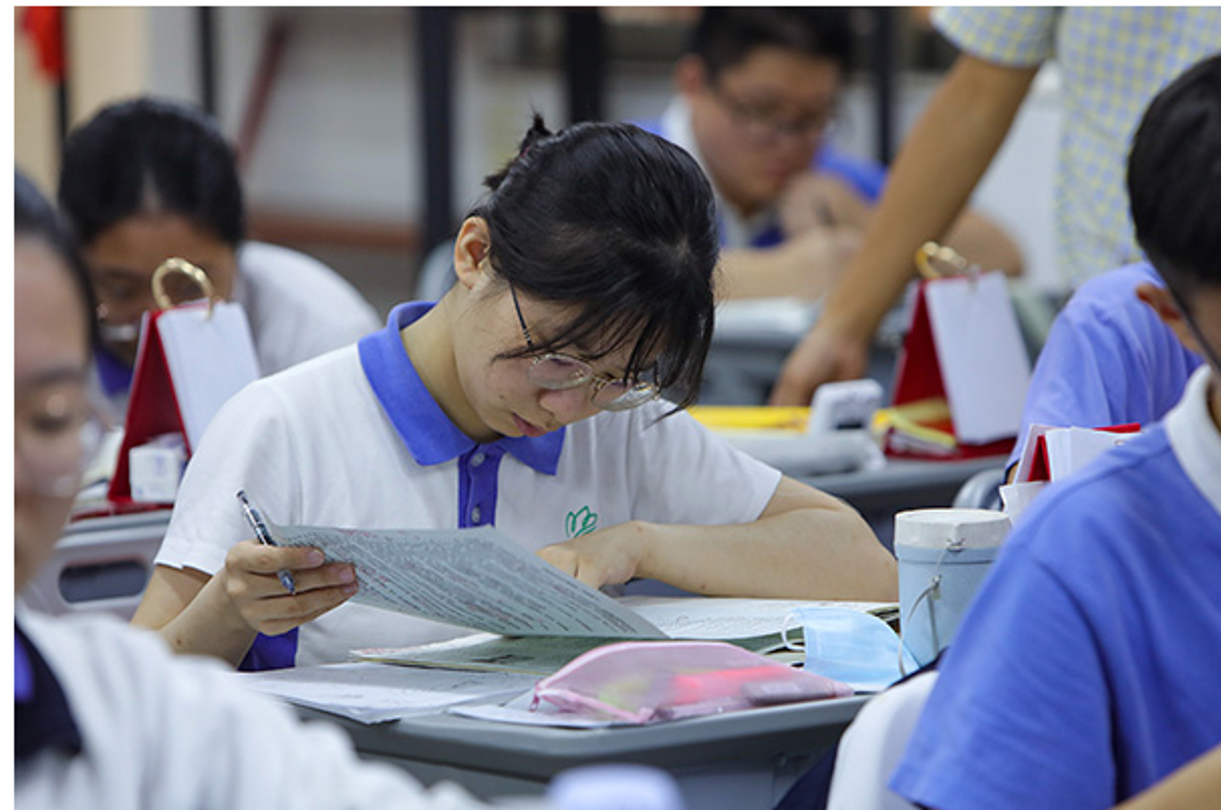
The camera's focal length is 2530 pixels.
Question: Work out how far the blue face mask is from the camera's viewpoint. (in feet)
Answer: 6.0

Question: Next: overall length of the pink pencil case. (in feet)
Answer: 0.7

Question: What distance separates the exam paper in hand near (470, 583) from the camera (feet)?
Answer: 5.9

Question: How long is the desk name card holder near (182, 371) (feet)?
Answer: 0.7

